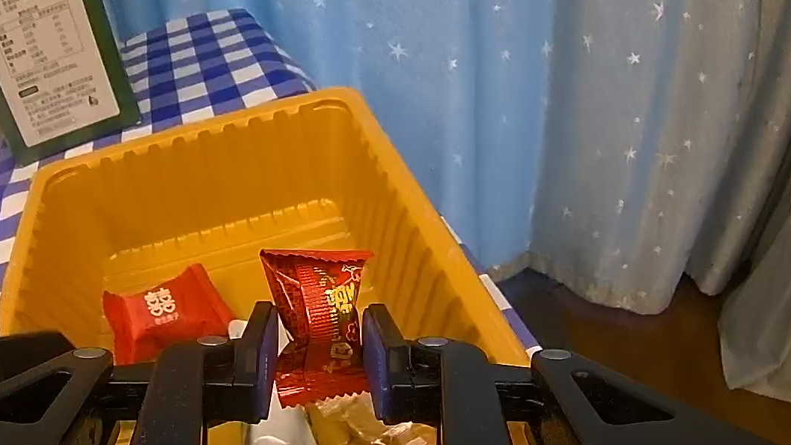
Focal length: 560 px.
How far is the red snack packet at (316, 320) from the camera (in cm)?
14.3
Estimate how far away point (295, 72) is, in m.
0.525
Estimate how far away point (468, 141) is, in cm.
90.6
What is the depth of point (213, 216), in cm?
35.3
